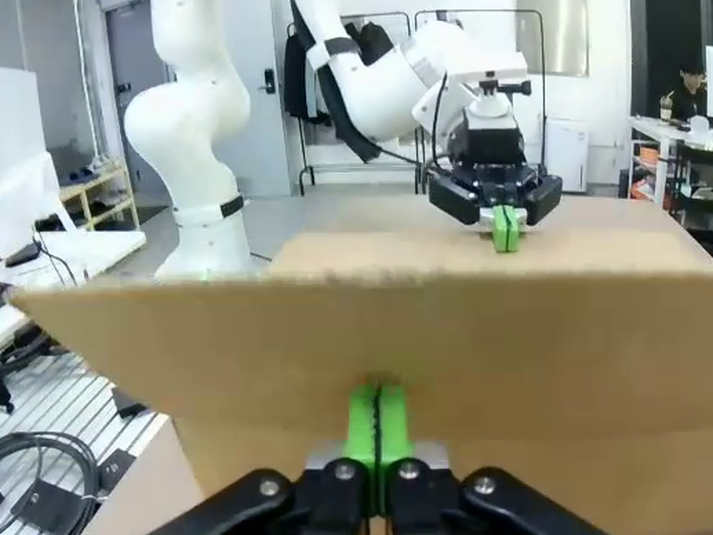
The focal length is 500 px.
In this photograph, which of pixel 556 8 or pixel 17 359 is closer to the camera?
pixel 17 359

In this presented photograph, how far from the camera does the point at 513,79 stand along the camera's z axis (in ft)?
1.410

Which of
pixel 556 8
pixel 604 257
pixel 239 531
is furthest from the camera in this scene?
pixel 556 8

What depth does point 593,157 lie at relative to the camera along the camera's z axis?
3.762 meters

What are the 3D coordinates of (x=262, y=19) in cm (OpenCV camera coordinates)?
(-72.2, -192.7, 344.5)

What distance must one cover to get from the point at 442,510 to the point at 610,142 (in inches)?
169.68

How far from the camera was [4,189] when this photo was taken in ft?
2.442

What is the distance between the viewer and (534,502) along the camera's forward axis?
0.089m

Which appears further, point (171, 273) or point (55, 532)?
point (171, 273)

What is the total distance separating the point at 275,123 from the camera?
12.414 feet

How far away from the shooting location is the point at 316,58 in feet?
1.923

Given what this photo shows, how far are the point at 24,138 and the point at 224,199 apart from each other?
0.648 m

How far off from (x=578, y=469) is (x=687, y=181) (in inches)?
112.33

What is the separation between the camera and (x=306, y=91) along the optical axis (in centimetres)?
374.1

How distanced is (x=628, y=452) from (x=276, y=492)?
0.173m

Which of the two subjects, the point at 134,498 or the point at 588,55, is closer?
the point at 134,498

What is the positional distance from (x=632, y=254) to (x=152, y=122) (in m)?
0.601

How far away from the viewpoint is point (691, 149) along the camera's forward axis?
7.092 ft

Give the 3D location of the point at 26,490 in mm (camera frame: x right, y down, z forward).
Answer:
(-401, 270, 459)

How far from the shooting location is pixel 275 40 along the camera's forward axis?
353.0cm

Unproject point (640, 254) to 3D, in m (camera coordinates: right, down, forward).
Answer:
(0.234, -0.012, 0.359)

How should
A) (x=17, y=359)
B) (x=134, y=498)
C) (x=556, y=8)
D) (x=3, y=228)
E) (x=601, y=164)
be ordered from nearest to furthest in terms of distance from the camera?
1. (x=134, y=498)
2. (x=17, y=359)
3. (x=3, y=228)
4. (x=556, y=8)
5. (x=601, y=164)

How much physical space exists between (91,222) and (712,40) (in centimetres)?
492.8
